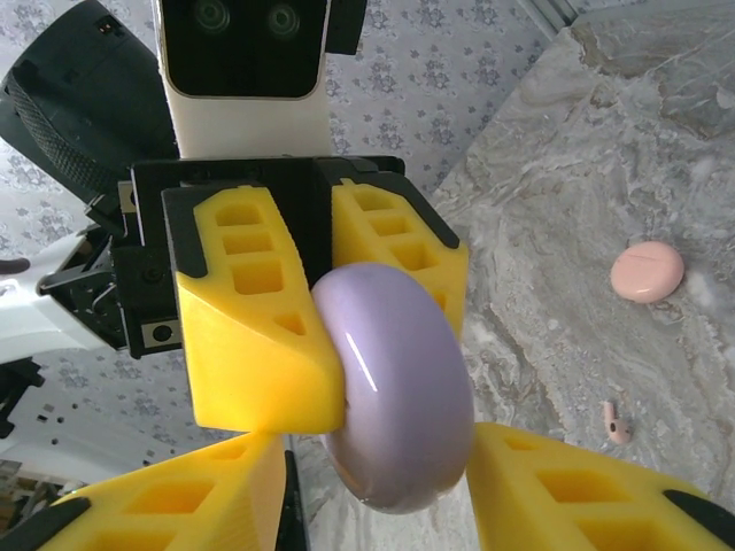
Say someone nudges the pinkish earbud located at column 617, row 423 straight away from the middle of the picture. Would it slide right or left?
right
Should a person facing the camera turn right to look at the round pink case located at column 647, row 271?
no
Pushing the pinkish earbud located at column 617, row 423 from its left side in the image, would it travel toward the middle or the edge of the photo?
the edge
